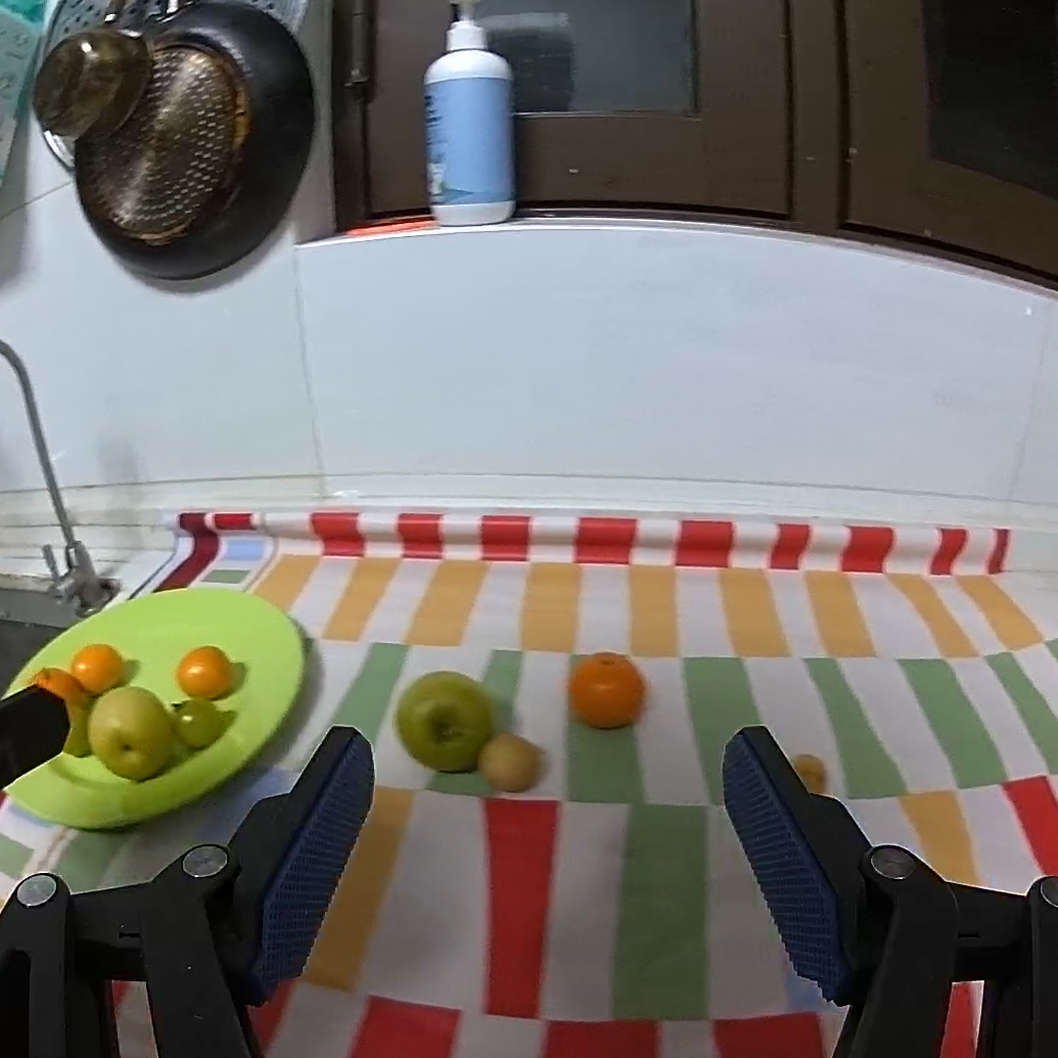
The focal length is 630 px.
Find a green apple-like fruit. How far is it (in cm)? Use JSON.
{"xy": [445, 717], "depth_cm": 28.2}
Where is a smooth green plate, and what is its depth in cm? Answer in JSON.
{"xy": [155, 629], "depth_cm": 38.2}
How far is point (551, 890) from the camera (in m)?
0.24
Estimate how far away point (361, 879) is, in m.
0.24
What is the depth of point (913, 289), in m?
0.37
